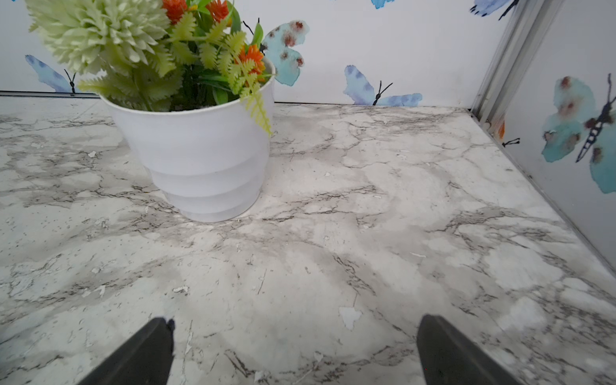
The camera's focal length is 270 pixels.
1. Tell me how far into the scene the spot at pixel column 478, row 67 sits, measured from the camera.
The camera is 42.8 cm from the spot at pixel column 478, row 67.
2. What distance separates the spot at pixel column 85, row 346 from the camera?
The spot at pixel column 85, row 346 sits about 16.4 cm away.
3. For the log: distance between the spot at pixel column 85, row 346 and the spot at pixel column 231, row 378?
roughly 9.9 cm
4. Which is nearer in depth, the spot at pixel column 279, row 141 or the spot at pixel column 77, row 260?
The spot at pixel column 77, row 260, I think.
5. what is distance of the spot at pixel column 454, row 85 to the camera
The camera is 44.1 cm from the spot at pixel column 454, row 85.
